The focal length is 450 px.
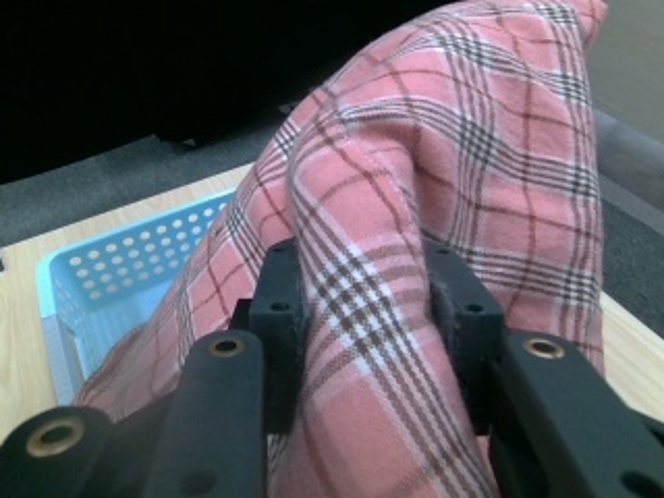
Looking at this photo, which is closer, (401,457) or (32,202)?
(401,457)

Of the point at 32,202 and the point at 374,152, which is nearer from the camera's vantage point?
the point at 374,152

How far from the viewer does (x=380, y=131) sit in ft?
0.318

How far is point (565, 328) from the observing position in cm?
11.5

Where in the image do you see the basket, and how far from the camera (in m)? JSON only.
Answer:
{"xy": [100, 270], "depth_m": 0.396}

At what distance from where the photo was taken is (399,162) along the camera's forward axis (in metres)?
0.095

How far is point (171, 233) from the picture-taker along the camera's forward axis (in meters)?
0.413

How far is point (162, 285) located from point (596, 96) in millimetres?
1610

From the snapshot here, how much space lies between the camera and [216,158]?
159.8 cm

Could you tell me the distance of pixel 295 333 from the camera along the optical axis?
0.077 m

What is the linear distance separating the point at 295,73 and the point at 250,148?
1.024ft

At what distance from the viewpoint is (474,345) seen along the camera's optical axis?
0.251 ft

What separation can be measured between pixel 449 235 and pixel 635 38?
163.8 cm

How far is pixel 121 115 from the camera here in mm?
1366

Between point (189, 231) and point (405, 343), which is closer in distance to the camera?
point (405, 343)

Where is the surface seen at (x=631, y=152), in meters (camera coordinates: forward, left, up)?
(1.718, -1.123, 0.362)

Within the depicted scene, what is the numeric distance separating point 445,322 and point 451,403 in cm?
1.4

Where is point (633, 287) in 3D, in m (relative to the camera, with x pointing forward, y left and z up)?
(1.278, -0.841, -0.107)

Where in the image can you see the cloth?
[416, 208]
